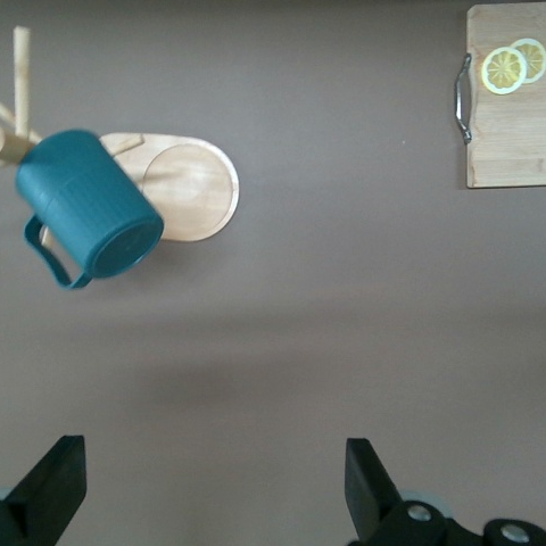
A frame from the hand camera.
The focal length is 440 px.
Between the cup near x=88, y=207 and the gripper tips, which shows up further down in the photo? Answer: the gripper tips
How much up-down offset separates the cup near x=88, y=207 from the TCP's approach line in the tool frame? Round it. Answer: up by 4 in
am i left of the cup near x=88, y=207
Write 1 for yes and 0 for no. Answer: 0
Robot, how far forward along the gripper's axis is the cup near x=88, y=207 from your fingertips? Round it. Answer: approx. 7 in
